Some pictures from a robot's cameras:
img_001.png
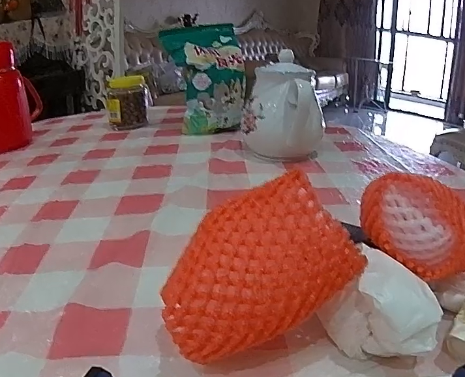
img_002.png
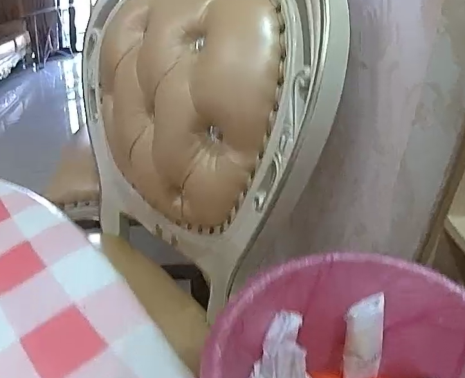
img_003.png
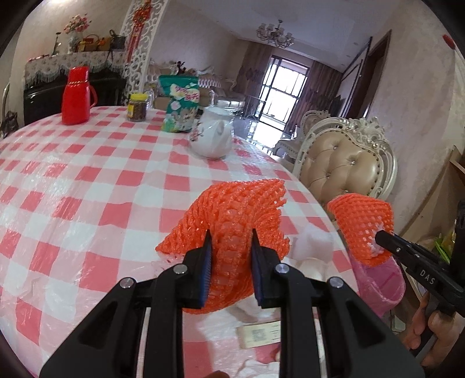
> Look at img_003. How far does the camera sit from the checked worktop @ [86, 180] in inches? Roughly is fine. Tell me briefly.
The checked worktop @ [86, 180] is at a depth of 11 inches.
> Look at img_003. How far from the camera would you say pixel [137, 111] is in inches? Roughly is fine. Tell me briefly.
In camera coordinates, pixel [137, 111] has a depth of 23 inches.
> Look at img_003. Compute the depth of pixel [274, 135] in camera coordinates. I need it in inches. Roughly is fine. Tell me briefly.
The scene depth at pixel [274, 135] is 181 inches.
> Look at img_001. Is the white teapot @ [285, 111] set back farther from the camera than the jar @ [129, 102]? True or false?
false
